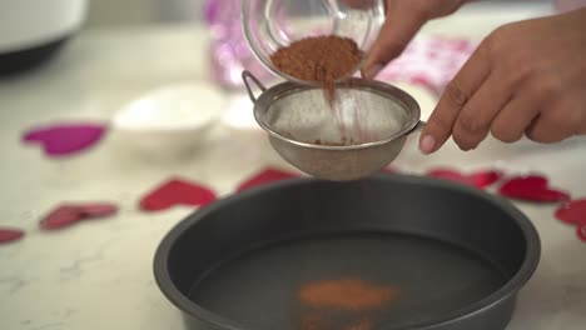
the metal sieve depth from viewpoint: 71.9 centimetres
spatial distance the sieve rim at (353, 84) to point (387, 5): 5.5 centimetres
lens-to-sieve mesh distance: 71.7 centimetres
